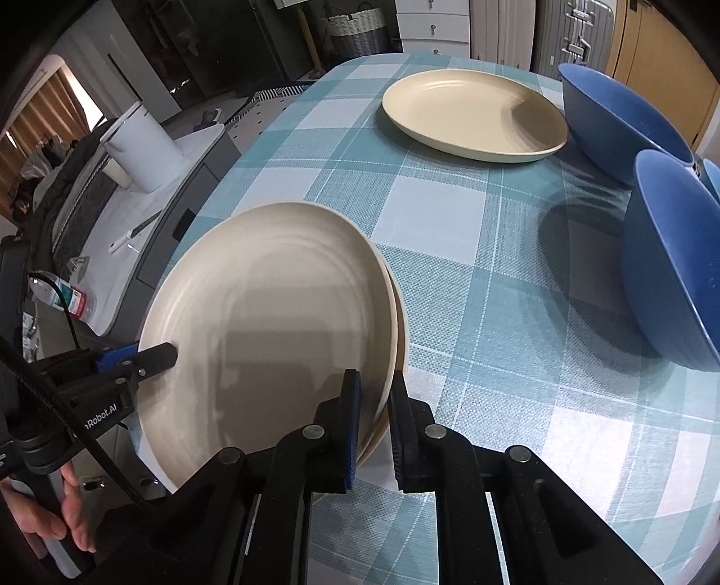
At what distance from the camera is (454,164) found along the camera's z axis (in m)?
0.206

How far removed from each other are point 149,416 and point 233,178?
24.9cm

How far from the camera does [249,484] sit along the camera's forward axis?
6.1 cm

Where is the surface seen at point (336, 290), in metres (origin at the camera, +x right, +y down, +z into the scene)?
(-0.022, -0.013, 0.166)

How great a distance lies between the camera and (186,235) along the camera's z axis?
0.768 ft

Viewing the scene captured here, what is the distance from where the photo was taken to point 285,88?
1208 mm

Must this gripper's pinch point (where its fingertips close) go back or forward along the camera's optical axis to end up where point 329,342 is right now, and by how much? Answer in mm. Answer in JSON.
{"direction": "forward", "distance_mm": 28}

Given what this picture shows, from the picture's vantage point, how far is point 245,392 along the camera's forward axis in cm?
15.6

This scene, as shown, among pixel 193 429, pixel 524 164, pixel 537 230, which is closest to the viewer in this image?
pixel 193 429

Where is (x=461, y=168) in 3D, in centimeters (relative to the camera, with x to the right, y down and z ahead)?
(7.6, -12.2, 20.3)

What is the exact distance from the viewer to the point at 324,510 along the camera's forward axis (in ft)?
0.441

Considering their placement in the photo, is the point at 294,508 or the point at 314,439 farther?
the point at 314,439

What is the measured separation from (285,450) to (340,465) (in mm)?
16

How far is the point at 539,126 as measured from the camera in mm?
204

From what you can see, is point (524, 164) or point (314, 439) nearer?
point (314, 439)

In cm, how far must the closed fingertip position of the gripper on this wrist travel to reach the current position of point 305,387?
4.6

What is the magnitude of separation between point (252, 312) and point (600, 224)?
28.5 cm

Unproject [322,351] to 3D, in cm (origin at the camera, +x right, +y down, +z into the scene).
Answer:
(-2.9, 2.3, 15.7)

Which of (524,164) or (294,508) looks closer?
(294,508)

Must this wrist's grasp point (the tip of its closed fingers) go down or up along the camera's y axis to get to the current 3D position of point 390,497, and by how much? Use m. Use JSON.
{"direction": "down", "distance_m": 0.070}

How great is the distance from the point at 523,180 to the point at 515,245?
0.239 ft

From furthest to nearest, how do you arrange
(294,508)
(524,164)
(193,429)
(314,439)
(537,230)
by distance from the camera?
(524,164) → (537,230) → (193,429) → (314,439) → (294,508)

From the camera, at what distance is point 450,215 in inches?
7.39

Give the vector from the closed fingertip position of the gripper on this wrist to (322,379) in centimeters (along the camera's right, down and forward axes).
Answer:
(-2.9, 0.1, 2.1)

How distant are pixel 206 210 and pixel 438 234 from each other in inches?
9.29

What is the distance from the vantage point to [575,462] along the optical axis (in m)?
0.117
